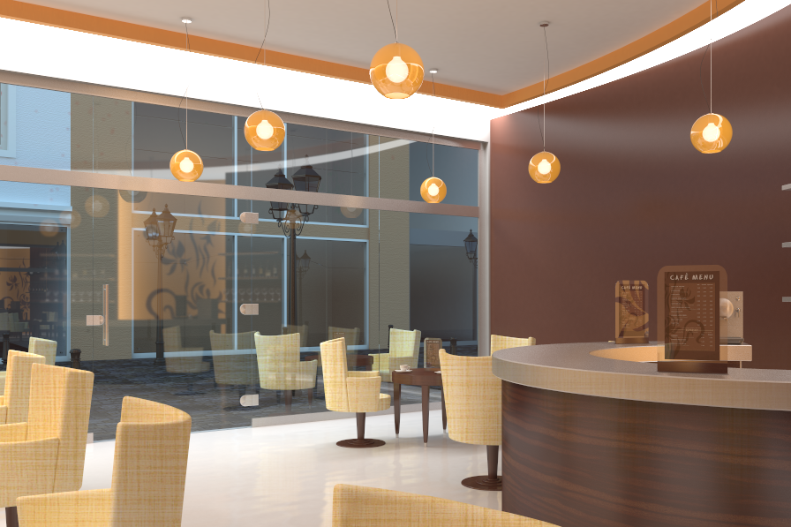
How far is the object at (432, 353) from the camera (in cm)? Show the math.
Edge pixels: (433, 338), (432, 368)
Real span ≈ 30.1 cm
Span in pixels = √((433 - 432)² + (368 - 338)²) = 30 px
Focal length ≈ 780 px
Distance from the camera = focal length · real span / span in pixels = 780 · 30.1 / 30 = 782.6 cm
